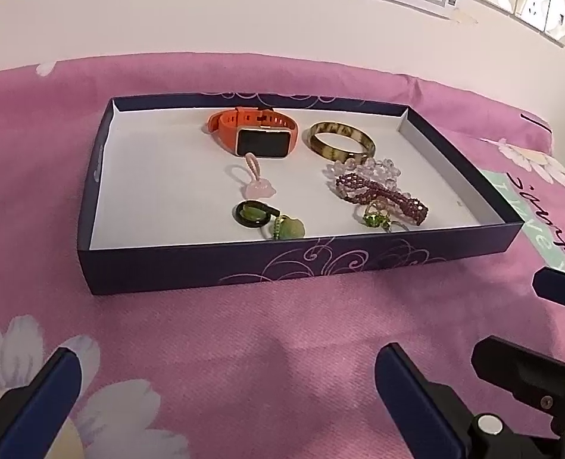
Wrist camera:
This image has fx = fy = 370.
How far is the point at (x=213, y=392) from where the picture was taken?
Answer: About 14.3 centimetres.
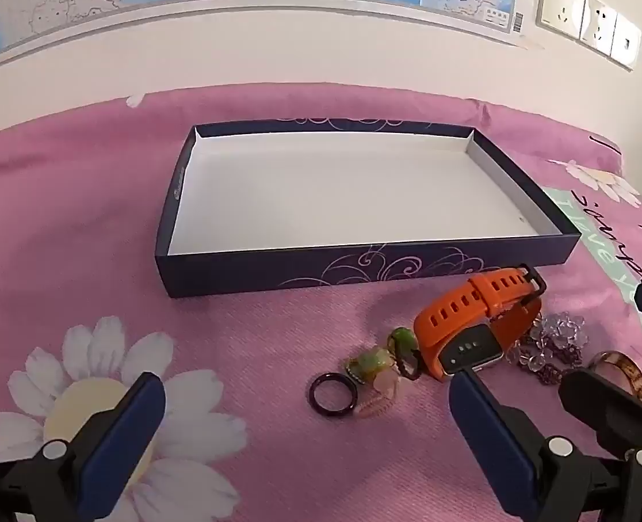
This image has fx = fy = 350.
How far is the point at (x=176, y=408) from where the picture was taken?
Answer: About 14.3 centimetres.
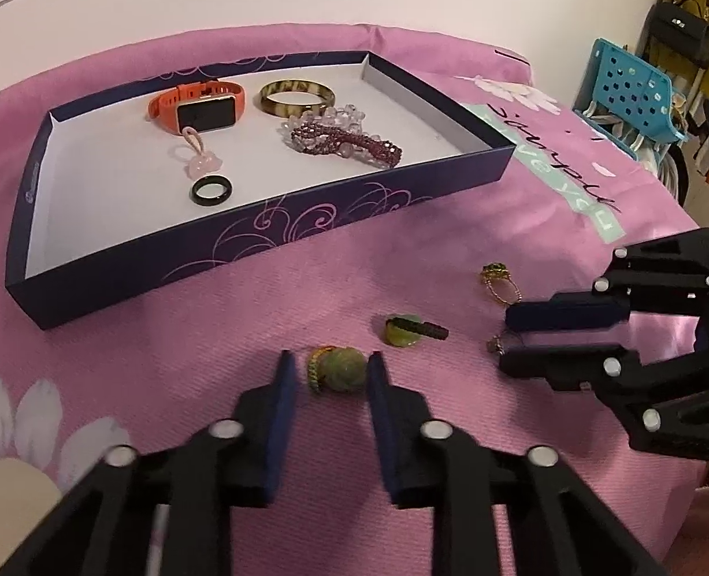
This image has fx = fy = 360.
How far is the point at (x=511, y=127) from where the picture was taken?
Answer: About 31.2 centimetres.
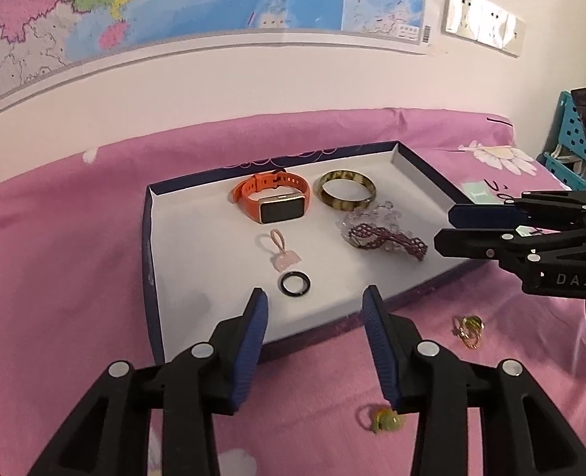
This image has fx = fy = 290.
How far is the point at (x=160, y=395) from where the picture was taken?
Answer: About 6.8 centimetres.
